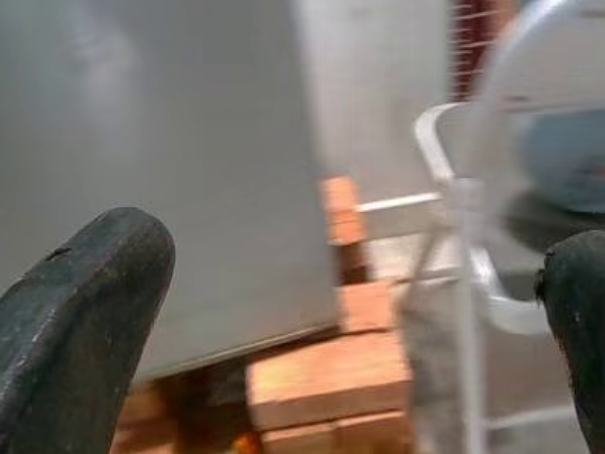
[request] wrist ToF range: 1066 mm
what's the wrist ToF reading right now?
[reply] The wrist ToF reads 1066 mm.
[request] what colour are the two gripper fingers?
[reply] The gripper fingers are black.
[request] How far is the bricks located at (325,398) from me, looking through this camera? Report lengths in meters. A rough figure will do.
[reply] 0.81 m.
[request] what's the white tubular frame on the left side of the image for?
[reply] It's on the right, purpose unclear.
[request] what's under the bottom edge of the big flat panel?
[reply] There are orange bricks under its bottom edge.
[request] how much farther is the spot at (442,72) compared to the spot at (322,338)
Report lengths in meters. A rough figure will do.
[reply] 0.18 m.
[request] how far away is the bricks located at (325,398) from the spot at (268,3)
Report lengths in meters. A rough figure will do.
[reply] 0.50 m.
